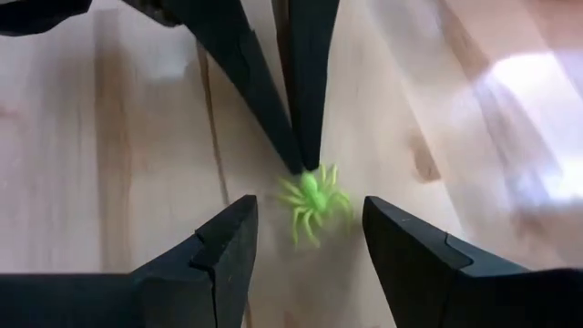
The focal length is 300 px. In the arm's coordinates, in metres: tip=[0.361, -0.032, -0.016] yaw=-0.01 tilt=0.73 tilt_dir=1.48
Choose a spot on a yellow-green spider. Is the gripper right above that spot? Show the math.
Yellow-green spider: pixel (316, 197)
Where the gripper would land: (318, 211)
Offset right in the image ≈ -0.001 m
Offset up in the image ≈ 0.004 m
Image right, in the arm's axes = (cos(yaw), sin(yaw)) = (cos(-0.01), sin(-0.01)) = (1.000, -0.010)
Image up, in the arm's axes = (-sin(yaw), cos(yaw)) = (0.010, 1.000)
Move = offset right × image right + offset up × image up = -0.001 × (1.000, -0.010) + 0.004 × (0.010, 1.000) = (-0.001, 0.004) m
New position = tip + move = (0.361, -0.032) + (-0.001, 0.004) = (0.360, -0.028) m
Length of the move = √((-0.001)² + 0.004²) = 0.004 m
Lined up (within 0.02 m)? 0.004 < 0.02, so yes
